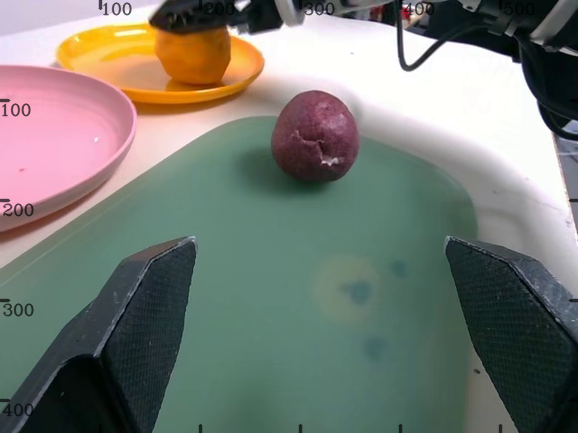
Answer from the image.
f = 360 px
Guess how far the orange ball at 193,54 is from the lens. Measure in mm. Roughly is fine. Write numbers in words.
three hundred nineteen millimetres
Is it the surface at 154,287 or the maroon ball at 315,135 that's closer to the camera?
the surface at 154,287
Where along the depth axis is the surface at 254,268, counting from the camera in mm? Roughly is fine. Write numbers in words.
one hundred ninety-one millimetres
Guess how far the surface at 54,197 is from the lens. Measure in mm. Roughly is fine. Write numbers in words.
one hundred ninety-five millimetres
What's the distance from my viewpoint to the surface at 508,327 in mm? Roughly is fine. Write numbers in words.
seventy-four millimetres
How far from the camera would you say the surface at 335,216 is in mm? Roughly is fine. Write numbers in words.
two hundred thirty-one millimetres
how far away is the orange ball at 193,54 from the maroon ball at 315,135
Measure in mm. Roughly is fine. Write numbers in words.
one hundred seventy-four millimetres
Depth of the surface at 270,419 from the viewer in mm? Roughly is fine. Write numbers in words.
one hundred thirty-two millimetres
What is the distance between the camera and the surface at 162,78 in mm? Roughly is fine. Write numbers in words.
three hundred sixty-three millimetres
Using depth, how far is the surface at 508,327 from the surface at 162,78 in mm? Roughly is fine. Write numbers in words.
three hundred seventy-eight millimetres
